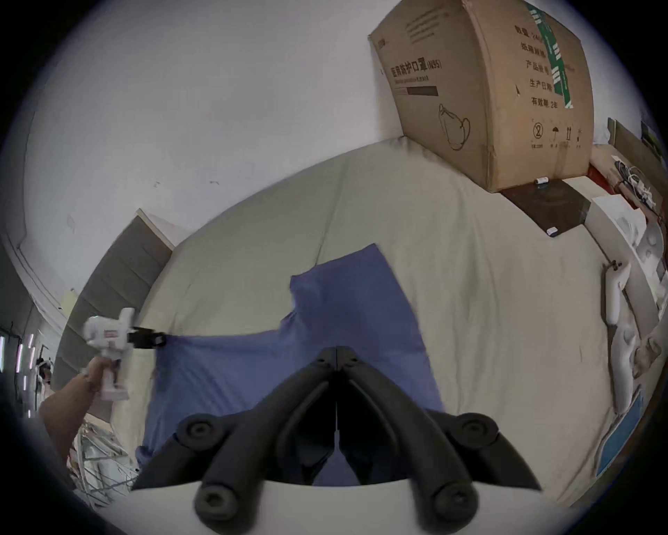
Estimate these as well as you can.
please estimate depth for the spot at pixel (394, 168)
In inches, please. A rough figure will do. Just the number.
20
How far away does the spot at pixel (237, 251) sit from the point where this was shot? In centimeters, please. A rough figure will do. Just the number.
54
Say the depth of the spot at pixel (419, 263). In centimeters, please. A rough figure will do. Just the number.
28
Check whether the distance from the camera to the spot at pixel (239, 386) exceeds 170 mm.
Yes.
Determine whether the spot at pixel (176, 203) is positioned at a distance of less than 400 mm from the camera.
No.
